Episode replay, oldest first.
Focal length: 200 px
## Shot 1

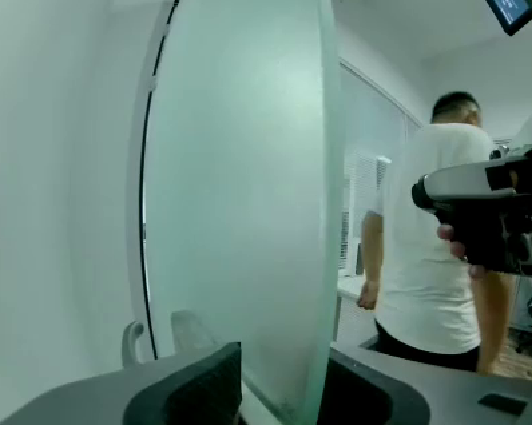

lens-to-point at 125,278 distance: 667 mm
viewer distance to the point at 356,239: 1367 mm
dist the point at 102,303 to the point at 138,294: 150 mm
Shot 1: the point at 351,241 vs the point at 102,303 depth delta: 734 mm
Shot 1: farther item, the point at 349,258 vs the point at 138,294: the point at 349,258
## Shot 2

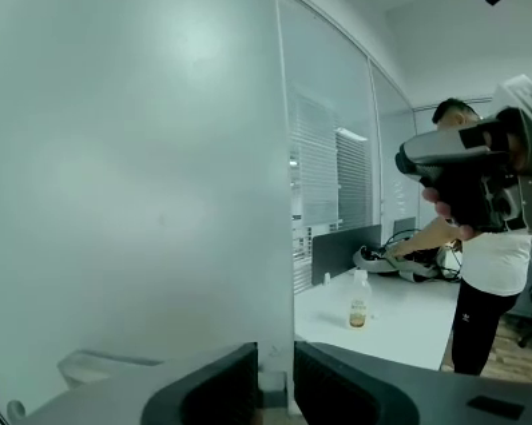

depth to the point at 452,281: 760 mm
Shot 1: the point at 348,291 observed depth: 1045 mm
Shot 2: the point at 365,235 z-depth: 1152 mm
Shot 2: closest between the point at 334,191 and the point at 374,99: the point at 334,191
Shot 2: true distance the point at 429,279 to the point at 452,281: 132 mm
